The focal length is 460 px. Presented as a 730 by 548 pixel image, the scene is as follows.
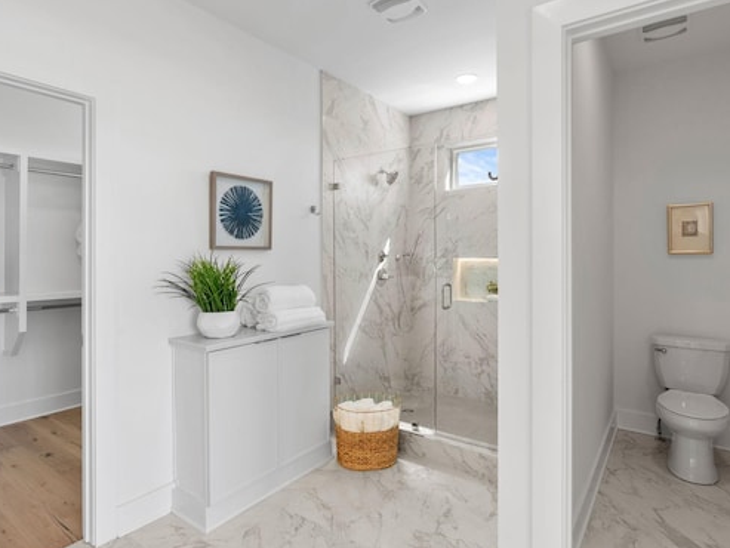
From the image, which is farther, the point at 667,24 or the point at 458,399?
the point at 458,399

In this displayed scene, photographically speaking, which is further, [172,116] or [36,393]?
[36,393]

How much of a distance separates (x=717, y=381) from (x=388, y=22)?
3.03 meters

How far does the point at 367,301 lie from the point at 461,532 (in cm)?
171

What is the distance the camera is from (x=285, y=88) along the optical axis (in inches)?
118

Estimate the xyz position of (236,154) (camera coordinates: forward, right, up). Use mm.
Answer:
(2712, -766, 710)

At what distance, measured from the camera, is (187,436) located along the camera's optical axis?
2316 millimetres

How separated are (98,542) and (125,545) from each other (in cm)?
11

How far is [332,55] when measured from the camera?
3036mm

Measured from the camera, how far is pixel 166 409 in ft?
7.74

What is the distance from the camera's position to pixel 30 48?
71.5 inches

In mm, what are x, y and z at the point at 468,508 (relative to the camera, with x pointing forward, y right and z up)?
(2418, 532, -1207)

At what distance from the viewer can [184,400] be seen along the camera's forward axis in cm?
233

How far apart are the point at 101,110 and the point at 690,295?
3.77 metres

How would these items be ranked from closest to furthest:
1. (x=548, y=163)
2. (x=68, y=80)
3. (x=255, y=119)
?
(x=548, y=163) < (x=68, y=80) < (x=255, y=119)

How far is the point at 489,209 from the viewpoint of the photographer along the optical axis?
326cm

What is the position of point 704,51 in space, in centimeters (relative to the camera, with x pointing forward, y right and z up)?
(313, 230, 151)

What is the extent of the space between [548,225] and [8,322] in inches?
146

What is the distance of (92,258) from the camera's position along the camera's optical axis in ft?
6.70

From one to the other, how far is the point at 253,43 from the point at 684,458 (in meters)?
3.55

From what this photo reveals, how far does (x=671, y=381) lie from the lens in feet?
10.3

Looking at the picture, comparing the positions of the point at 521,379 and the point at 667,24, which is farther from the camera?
the point at 667,24

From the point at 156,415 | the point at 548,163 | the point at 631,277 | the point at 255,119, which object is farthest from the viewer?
the point at 631,277
